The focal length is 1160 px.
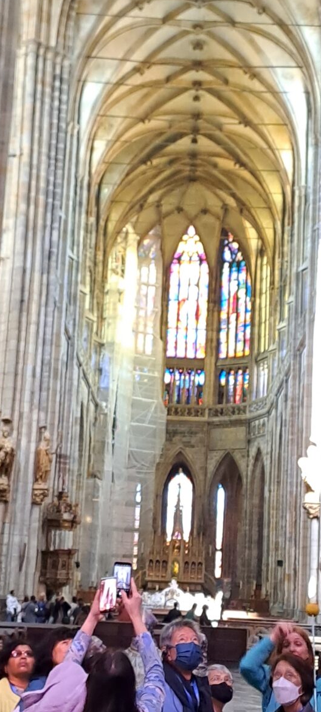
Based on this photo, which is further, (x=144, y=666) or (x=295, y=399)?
(x=295, y=399)

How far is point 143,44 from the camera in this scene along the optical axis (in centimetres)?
3474

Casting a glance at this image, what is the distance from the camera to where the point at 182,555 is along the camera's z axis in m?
39.3

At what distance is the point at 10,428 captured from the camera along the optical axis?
2283cm

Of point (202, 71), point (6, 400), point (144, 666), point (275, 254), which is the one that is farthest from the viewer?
point (275, 254)

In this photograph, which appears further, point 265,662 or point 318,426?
point 318,426

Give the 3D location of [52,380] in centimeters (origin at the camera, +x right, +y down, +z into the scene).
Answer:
(-264, 62, 2863)

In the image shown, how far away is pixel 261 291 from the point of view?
48.7 meters

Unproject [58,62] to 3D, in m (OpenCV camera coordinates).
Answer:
(-2.38, -6.89, 27.43)

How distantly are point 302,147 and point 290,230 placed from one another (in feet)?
14.8

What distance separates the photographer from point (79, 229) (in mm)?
35822

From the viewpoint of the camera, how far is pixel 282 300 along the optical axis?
41.2 m

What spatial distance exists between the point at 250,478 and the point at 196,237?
36.3ft

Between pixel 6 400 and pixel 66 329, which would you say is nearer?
pixel 6 400

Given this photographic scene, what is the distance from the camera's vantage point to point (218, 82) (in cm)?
3712

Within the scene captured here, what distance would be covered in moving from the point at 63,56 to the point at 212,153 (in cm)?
1653

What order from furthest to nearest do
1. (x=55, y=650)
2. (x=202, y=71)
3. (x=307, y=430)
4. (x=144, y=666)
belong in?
(x=202, y=71)
(x=307, y=430)
(x=55, y=650)
(x=144, y=666)

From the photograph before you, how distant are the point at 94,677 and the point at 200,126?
38.1 m

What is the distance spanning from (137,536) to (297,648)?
43687 mm

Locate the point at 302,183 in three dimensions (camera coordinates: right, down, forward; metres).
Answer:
(4.31, -5.23, 35.03)

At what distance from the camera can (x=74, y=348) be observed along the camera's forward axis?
34.7 m

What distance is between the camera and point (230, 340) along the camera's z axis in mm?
51579

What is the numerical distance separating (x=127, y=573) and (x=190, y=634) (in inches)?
25.2
